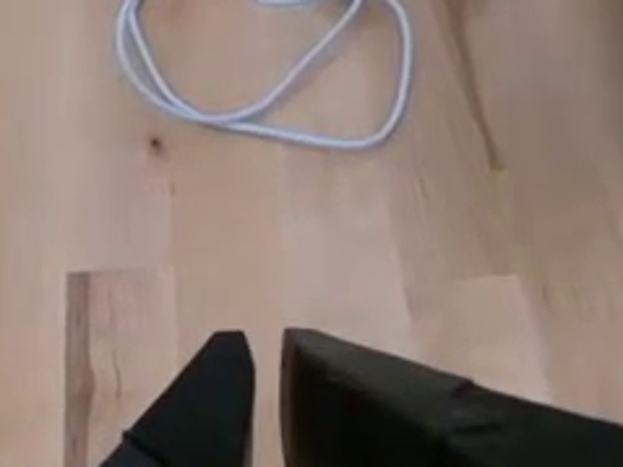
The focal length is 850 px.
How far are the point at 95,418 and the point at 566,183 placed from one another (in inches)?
8.21

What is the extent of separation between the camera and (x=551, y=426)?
0.227ft

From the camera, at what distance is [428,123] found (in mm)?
373

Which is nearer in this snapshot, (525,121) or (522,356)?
(522,356)

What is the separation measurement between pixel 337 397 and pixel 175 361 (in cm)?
23.8

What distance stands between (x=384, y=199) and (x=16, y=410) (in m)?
0.17

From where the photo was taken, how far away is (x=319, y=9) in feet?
1.32

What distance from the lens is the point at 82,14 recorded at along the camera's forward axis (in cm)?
39.6

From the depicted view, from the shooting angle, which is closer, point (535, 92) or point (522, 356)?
point (522, 356)

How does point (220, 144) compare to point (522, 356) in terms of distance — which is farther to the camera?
point (220, 144)

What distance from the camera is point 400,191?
356 millimetres

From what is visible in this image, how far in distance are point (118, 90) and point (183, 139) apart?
4.1cm

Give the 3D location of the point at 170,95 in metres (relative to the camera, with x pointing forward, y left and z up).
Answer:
(0.373, 0.063, 0.062)

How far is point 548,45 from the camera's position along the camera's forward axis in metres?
0.40

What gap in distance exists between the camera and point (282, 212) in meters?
0.35

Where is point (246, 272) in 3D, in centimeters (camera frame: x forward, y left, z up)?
(33.6, 2.7, -1.5)

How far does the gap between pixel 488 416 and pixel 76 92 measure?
13.21 inches

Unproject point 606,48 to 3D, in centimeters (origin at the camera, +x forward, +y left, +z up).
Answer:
(39.6, -12.7, 8.2)

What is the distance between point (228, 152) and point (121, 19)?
3.59 inches

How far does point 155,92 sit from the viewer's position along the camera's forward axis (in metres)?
0.38

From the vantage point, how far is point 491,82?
38.5 centimetres
